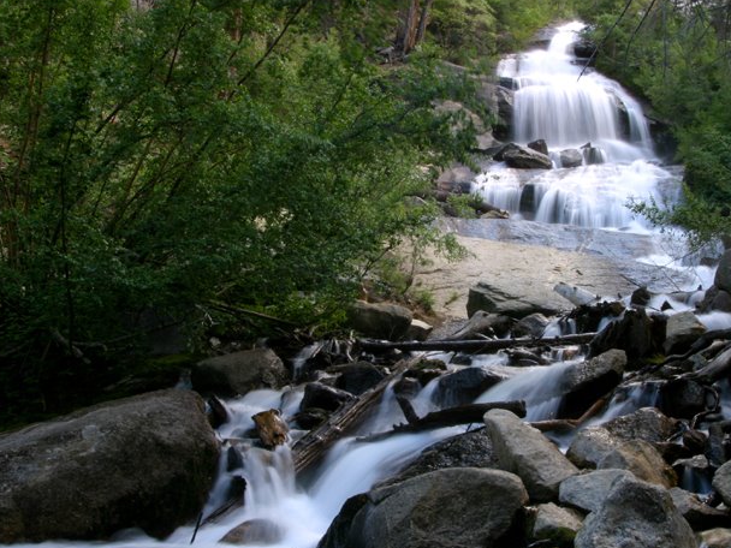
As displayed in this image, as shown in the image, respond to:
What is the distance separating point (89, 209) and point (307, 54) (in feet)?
9.83

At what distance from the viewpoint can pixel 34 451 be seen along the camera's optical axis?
5864mm

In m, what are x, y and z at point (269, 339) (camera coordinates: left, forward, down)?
(1.11, 9.65, 0.77)

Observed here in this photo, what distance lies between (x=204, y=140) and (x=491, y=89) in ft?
68.9

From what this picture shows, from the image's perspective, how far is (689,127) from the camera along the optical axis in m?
20.0

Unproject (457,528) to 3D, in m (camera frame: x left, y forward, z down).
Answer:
(-0.48, 4.17, 1.31)

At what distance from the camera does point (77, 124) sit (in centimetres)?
715

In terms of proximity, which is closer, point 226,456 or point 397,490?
point 397,490

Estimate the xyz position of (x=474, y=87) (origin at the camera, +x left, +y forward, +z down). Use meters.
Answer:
(-0.95, 7.10, -1.63)

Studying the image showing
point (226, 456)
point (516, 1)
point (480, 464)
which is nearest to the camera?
point (480, 464)

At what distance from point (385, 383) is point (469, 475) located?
3.68 metres

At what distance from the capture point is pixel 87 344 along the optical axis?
7.48 metres

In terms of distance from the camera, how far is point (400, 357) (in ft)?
30.5

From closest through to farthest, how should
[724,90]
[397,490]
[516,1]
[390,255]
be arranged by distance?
[397,490]
[390,255]
[724,90]
[516,1]

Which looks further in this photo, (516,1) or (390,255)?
(516,1)

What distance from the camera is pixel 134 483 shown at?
582 cm

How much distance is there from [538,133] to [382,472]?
835 inches

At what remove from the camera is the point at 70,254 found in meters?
7.02

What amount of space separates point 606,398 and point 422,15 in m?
24.7

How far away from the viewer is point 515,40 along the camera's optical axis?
111 ft

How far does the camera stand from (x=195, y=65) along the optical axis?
7.61 metres

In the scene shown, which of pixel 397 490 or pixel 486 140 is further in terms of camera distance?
pixel 486 140

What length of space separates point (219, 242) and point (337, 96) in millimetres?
1990
